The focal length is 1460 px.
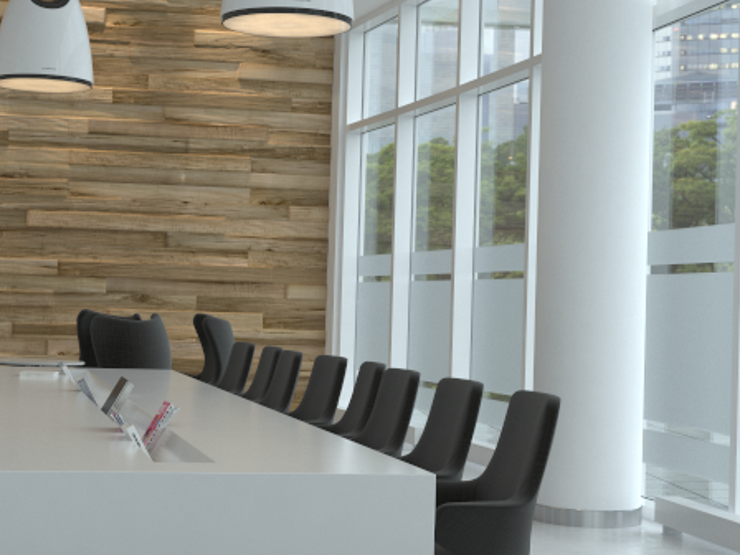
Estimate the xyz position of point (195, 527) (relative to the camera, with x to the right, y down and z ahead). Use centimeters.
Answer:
(-53, 75, 439)

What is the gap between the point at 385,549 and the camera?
179 inches

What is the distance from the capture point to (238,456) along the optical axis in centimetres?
489

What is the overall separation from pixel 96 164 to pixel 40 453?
35.9 feet

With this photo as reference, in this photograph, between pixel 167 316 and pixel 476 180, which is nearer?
pixel 476 180

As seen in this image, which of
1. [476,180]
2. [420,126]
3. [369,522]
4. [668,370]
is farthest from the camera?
[420,126]

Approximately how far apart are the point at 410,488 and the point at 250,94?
1163cm

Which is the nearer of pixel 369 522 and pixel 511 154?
pixel 369 522

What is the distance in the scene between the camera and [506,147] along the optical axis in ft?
39.9

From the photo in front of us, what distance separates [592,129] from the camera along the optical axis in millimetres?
8774

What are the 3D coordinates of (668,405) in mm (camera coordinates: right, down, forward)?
(1858, 801, 9330)

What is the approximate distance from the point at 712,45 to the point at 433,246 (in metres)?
5.13

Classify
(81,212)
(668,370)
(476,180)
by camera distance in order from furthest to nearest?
(81,212) > (476,180) > (668,370)

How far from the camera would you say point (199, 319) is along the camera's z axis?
43.0 ft

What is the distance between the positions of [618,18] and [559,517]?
2973 millimetres

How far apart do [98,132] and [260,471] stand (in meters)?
11.4

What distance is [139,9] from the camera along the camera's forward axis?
15544 mm

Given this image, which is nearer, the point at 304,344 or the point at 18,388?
the point at 18,388

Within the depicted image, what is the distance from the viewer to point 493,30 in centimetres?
1253

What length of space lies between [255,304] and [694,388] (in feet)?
24.7

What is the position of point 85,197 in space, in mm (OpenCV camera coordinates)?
(-3028, -851, 15393)

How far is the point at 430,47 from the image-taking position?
14.0 metres

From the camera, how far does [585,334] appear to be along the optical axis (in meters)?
8.75
